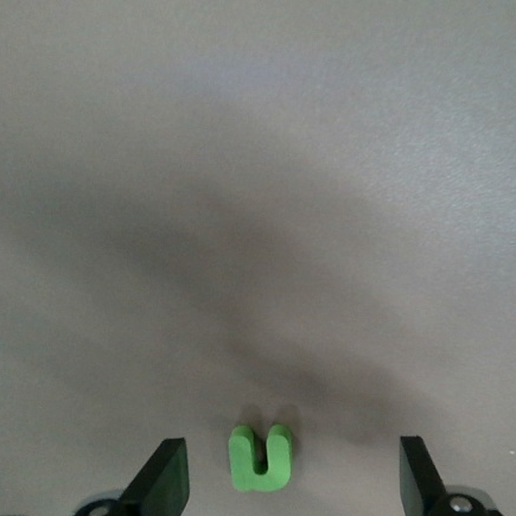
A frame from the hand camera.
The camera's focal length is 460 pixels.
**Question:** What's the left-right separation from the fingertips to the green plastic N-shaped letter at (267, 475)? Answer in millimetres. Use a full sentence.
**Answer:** The TCP must translate sideways to align with the green plastic N-shaped letter at (267, 475), by 10 millimetres left.

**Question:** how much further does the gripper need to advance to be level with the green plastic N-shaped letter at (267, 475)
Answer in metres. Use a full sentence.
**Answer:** For the fingertips to be even with the green plastic N-shaped letter at (267, 475), the arm must advance 0.008 metres.

